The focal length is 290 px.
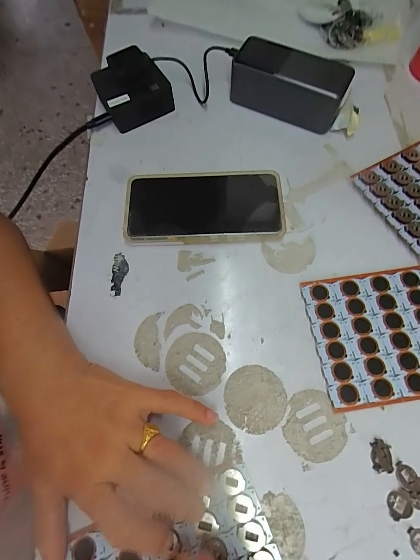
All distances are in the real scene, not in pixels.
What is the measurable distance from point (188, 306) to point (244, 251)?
0.081 meters

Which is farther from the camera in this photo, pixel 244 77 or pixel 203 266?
pixel 244 77

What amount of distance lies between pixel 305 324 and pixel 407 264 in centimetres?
12.2

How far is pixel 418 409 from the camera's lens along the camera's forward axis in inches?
9.57

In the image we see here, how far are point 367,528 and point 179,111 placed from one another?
46.0 cm

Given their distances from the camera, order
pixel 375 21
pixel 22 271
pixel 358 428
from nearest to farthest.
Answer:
pixel 358 428
pixel 22 271
pixel 375 21

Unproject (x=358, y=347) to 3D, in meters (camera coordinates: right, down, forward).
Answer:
(0.135, 0.061, 0.258)

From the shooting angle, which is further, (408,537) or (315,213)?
(315,213)

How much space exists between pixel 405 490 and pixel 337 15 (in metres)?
0.554

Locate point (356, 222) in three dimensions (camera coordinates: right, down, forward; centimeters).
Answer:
(15.6, -6.1, 30.4)

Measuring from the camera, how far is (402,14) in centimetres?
39.1

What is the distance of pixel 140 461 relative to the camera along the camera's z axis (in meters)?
0.203

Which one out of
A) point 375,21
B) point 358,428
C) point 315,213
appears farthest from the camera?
point 375,21

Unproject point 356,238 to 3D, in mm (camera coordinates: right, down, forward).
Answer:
(154, -44, 298)

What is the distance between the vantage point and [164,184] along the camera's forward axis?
1.038 ft

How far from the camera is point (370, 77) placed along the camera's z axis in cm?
37.1

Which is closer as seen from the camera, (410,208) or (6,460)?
(6,460)

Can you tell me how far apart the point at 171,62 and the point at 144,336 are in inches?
13.37

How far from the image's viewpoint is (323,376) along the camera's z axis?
0.830ft

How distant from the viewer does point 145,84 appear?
33.4cm

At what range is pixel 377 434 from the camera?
0.779ft

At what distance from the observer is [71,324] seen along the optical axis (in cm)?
27.1

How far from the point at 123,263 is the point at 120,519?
0.207 m
